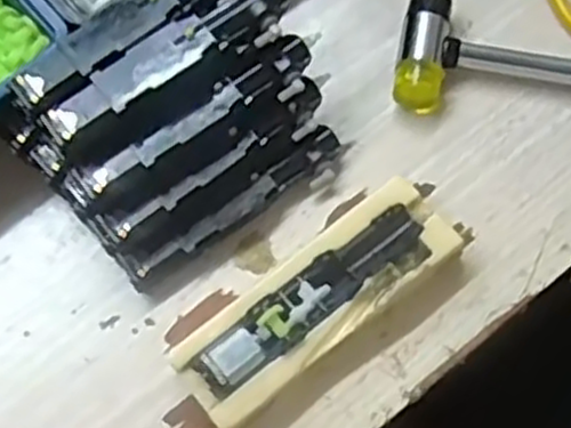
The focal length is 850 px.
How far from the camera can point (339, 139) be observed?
1.445 feet

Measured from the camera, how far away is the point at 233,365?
0.368 m

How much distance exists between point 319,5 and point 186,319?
0.617 feet

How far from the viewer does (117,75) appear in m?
0.367

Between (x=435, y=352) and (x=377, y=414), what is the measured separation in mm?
40

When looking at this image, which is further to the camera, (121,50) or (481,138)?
(481,138)

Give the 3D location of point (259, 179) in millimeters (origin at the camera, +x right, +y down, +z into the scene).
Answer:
(-12, -16, 407)

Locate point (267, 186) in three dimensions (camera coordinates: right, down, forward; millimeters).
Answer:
(-8, -13, 407)

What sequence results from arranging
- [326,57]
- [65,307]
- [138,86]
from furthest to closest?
[326,57], [65,307], [138,86]

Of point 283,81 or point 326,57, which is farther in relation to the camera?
point 326,57

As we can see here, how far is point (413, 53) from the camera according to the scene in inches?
16.92

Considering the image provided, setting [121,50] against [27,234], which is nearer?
[121,50]

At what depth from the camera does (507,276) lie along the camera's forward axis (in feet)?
1.338

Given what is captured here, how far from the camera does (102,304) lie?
0.409m

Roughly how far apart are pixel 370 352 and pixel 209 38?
0.161 metres

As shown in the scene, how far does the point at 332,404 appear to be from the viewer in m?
0.390

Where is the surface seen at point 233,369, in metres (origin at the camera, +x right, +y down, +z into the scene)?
(-0.022, 0.067, 0.368)

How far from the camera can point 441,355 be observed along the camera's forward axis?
39.6 centimetres

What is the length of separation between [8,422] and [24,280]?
6.8cm

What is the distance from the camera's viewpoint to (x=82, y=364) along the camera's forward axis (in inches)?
15.73

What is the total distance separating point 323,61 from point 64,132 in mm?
153

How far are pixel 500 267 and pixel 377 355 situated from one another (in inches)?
2.90

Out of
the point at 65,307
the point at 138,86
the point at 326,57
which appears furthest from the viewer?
the point at 326,57
